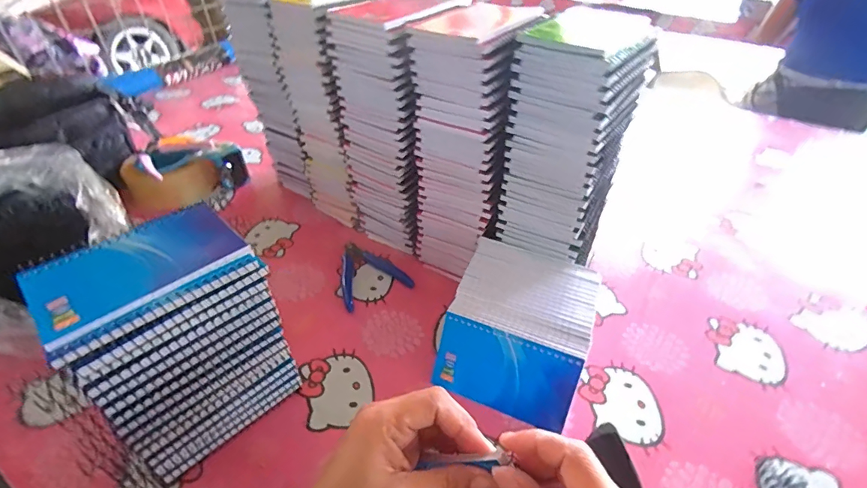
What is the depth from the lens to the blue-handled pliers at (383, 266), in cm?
56.2
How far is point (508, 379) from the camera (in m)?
0.41
